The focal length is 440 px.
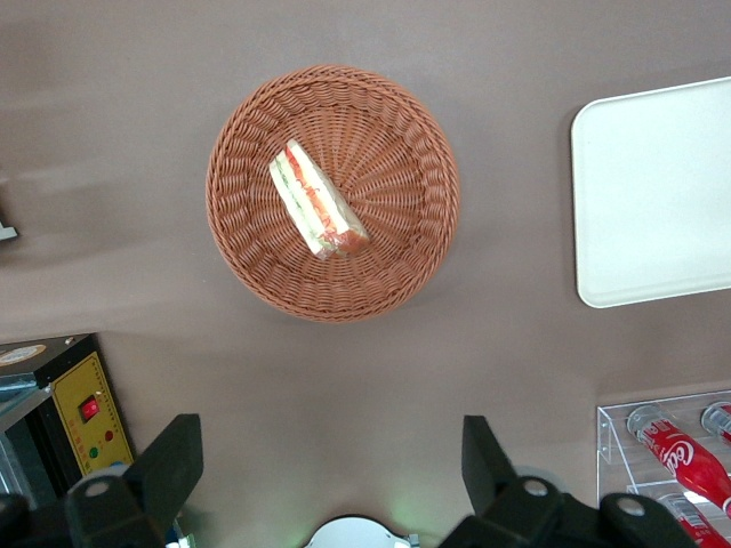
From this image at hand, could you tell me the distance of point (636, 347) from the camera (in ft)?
2.031

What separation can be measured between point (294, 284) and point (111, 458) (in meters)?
0.358

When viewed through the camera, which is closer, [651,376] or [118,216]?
[118,216]

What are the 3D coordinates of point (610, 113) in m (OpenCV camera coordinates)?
(0.292, -0.201, 0.532)

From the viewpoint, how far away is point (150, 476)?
113 mm

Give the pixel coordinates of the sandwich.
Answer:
(316, 204)

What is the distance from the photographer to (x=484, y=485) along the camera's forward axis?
0.386 ft

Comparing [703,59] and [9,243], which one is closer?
[703,59]

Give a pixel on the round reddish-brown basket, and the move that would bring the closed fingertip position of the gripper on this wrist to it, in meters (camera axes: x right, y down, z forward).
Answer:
(399, 256), offset (0.051, -0.083, 0.404)

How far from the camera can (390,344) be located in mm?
620

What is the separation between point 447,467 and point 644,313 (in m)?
0.362

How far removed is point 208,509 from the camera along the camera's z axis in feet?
2.307

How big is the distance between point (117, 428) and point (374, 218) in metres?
0.475

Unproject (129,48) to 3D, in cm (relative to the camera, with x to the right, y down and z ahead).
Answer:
(-28.1, -27.2, 51.7)

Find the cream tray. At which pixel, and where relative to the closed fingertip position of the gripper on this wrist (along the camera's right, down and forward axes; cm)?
(657, 195), offset (37.8, -15.9, 39.5)

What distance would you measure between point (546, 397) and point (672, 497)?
19.2 centimetres

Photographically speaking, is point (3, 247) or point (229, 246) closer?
point (229, 246)

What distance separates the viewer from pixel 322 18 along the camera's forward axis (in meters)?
0.507

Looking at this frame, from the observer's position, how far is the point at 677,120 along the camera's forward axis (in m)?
0.533

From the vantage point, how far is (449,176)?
500 mm
